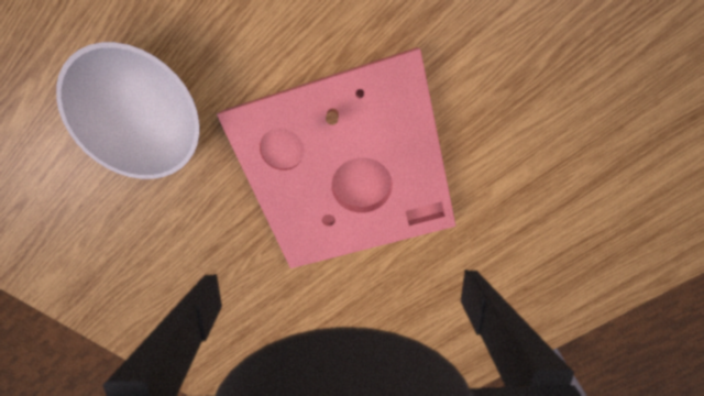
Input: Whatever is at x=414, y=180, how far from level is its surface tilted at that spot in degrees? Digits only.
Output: 0
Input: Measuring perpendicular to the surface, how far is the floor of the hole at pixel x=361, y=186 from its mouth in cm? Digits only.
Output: 1.1
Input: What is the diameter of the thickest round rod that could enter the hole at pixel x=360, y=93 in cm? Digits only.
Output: 0.7
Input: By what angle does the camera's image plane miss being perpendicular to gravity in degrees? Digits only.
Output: 27
